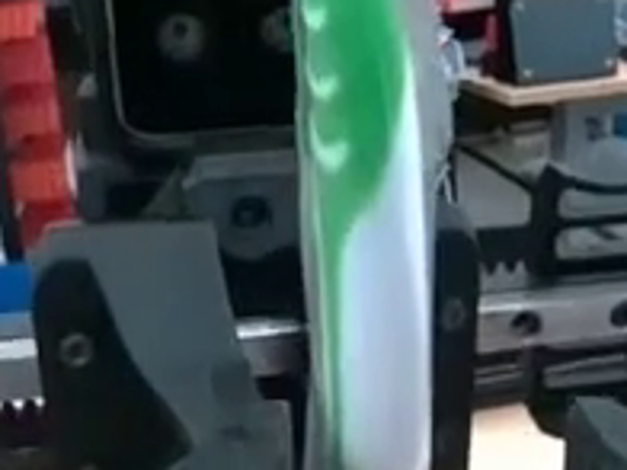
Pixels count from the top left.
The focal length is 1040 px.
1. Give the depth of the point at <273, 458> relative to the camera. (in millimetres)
88 mm
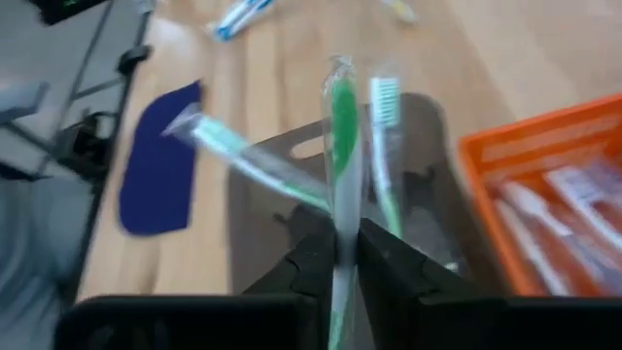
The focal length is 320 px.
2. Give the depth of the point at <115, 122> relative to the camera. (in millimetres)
413 mm
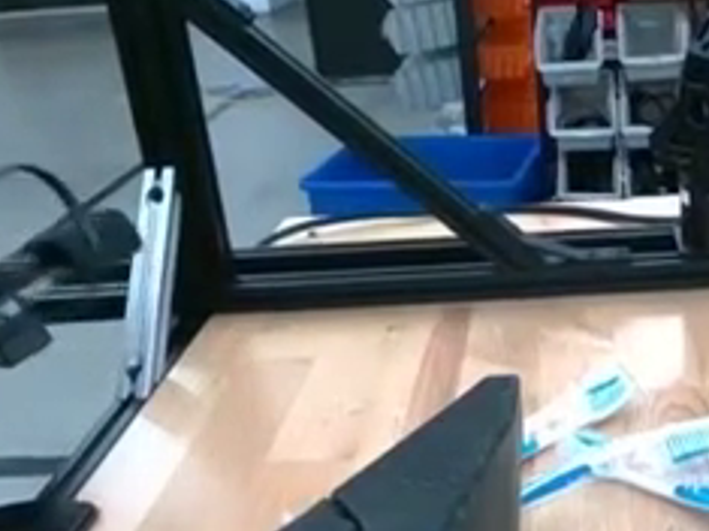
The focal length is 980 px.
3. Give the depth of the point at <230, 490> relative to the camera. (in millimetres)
505 mm
